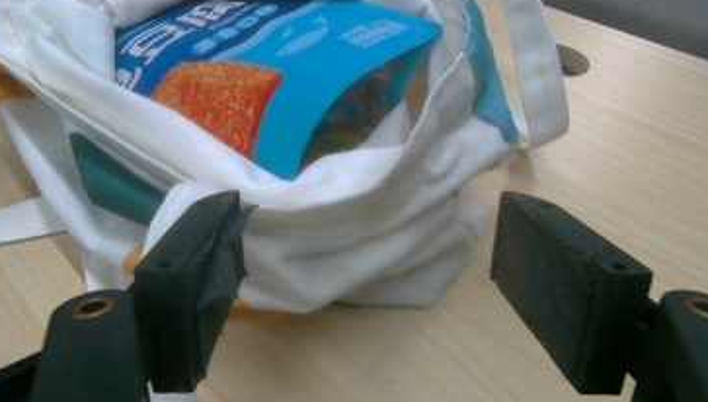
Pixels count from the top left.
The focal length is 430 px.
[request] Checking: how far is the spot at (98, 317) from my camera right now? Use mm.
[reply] 61 mm
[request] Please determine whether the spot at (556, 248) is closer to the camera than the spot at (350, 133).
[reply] yes
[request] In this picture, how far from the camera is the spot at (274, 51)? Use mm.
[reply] 208 mm
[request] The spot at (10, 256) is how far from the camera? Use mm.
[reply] 232 mm
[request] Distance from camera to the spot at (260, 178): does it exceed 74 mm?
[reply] yes
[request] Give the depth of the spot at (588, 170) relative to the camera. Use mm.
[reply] 291 mm
